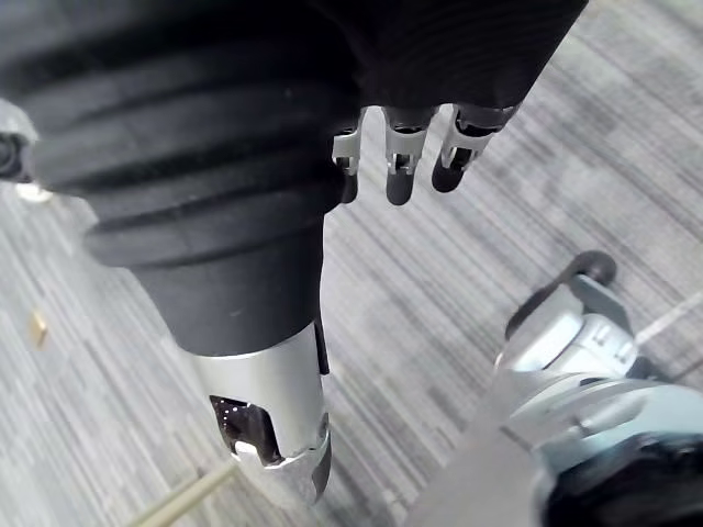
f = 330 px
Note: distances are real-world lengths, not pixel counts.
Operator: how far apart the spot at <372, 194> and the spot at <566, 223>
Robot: Around 32.0 cm.
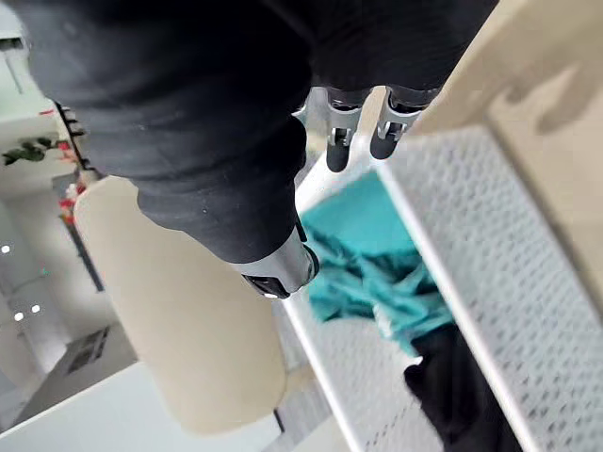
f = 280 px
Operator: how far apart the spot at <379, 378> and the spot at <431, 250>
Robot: Around 26.3 cm.
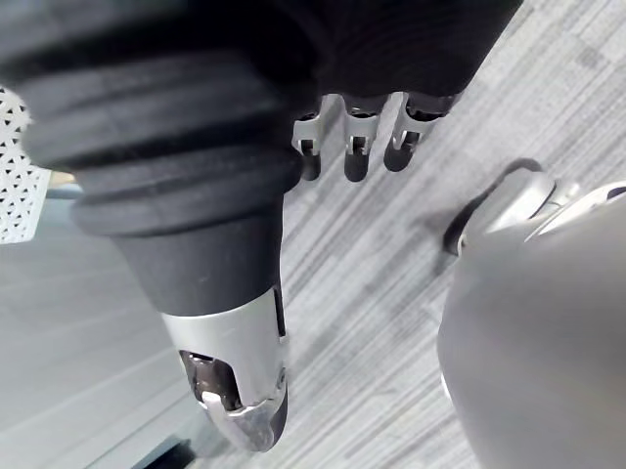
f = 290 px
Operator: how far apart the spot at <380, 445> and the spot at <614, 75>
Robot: Around 82.6 cm.
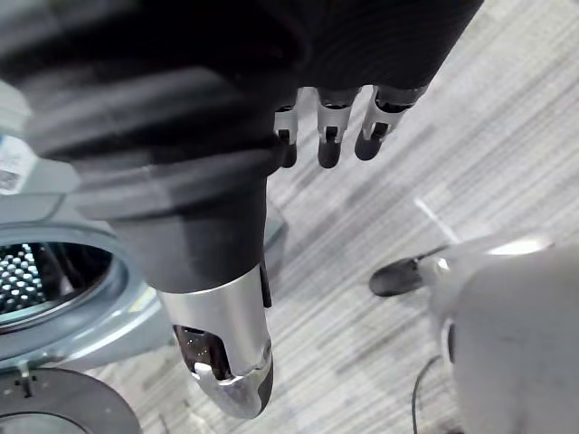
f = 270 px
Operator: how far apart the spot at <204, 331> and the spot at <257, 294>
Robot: Around 1.5 cm.
